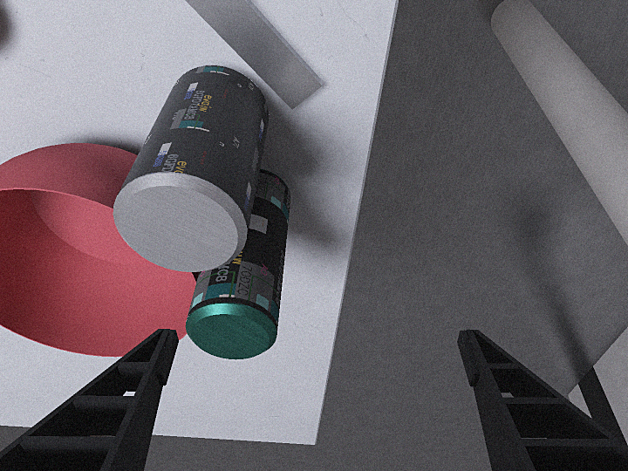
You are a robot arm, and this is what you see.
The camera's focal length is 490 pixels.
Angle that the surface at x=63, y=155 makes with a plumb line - 11 deg
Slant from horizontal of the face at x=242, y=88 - 90 deg
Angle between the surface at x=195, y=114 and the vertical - 0 deg
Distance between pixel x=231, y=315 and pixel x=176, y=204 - 0.072 meters
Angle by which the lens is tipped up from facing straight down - 43 deg
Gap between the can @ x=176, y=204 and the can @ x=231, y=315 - 0.014 meters
